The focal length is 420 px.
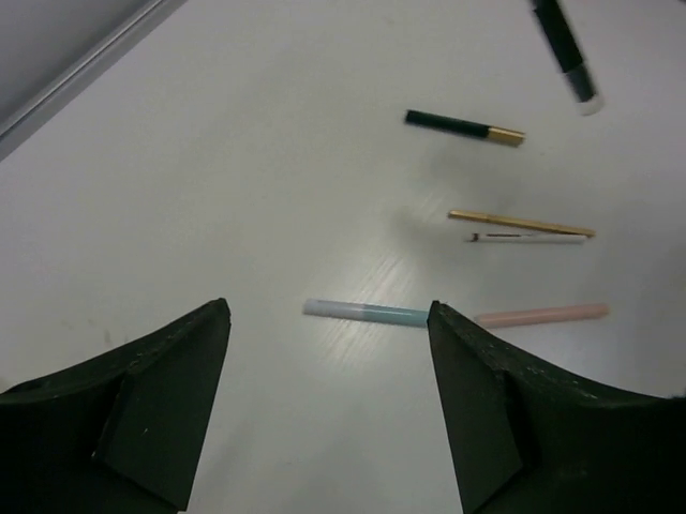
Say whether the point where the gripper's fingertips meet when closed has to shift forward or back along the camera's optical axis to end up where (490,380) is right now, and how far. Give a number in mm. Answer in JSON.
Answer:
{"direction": "back", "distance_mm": 64}

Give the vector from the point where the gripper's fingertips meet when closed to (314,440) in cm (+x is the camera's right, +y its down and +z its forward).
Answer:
(-2.1, 13.9, 21.0)

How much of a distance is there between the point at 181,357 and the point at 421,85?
458 mm

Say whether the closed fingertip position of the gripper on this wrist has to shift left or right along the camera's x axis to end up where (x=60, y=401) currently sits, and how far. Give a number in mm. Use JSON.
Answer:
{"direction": "left", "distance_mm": 38}

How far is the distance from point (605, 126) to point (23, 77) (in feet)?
2.159

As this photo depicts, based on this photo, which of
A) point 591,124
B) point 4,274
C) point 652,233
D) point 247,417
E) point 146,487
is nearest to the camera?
point 146,487

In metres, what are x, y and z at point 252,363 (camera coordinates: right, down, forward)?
(-0.085, 0.095, 0.377)

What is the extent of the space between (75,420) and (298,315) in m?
0.327

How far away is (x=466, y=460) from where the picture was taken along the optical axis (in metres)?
0.104

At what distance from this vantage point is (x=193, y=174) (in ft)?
1.422

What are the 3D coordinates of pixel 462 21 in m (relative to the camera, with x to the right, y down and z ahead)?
(0.144, -0.294, 0.520)

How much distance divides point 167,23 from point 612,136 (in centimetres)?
53.6

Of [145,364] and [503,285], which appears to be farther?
[503,285]

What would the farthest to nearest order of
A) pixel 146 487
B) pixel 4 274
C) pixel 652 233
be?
pixel 652 233 > pixel 4 274 > pixel 146 487

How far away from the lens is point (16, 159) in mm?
428

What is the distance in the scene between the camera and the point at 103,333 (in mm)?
378

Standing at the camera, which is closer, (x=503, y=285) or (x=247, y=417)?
(x=247, y=417)

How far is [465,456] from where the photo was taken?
10.5 centimetres

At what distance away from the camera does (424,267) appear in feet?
1.360

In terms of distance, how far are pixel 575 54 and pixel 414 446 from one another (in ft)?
1.069

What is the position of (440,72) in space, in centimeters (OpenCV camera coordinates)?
(11.0, -21.9, 49.2)

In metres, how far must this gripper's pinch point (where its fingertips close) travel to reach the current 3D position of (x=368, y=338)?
0.248

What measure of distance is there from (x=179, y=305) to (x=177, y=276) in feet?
0.093

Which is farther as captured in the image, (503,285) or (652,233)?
(652,233)

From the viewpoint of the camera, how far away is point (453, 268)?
0.416 meters

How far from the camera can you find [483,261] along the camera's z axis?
1.376 ft

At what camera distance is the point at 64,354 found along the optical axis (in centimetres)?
37.1
